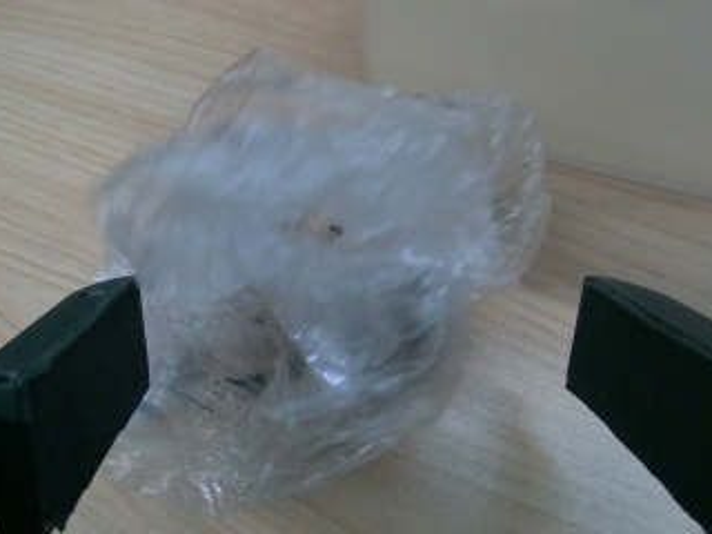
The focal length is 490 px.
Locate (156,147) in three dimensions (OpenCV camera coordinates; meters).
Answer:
(-0.073, -0.044, 0.171)

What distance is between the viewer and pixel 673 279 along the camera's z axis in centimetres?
14.0

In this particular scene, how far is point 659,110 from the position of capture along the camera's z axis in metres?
0.135

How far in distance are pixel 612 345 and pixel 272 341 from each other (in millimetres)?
71

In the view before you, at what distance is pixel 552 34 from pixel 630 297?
0.079 metres

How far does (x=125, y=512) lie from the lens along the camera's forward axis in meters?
0.103

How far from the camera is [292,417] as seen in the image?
0.102 metres

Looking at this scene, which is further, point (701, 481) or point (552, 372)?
point (552, 372)

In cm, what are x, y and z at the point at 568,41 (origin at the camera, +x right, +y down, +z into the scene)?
(5.4, -5.8, 12.9)

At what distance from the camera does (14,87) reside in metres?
0.200

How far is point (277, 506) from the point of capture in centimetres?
9.8

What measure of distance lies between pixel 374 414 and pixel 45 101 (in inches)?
7.52

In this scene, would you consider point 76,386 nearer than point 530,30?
Yes

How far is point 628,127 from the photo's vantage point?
14.2 cm

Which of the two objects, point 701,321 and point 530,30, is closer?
point 701,321

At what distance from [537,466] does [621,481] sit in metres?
0.018

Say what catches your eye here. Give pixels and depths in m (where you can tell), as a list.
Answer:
- white square tub (604, 76): 0.133 m
- crumpled clear plastic bag (325, 301)

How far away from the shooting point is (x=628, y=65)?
0.129 metres
